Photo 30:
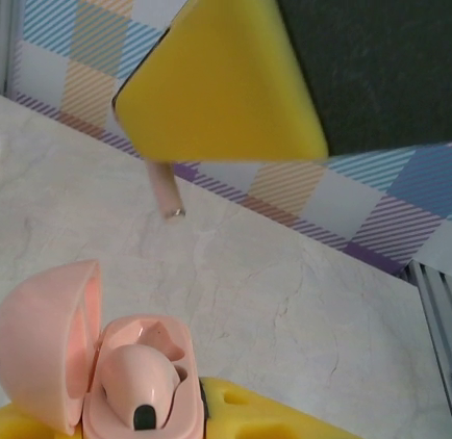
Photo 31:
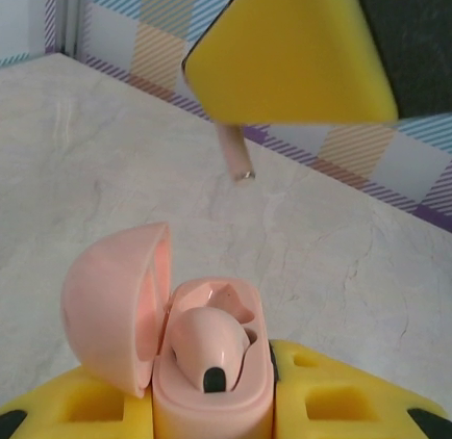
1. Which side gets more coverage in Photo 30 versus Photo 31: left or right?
right
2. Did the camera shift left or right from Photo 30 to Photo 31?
left
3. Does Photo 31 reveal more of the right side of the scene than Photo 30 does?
no
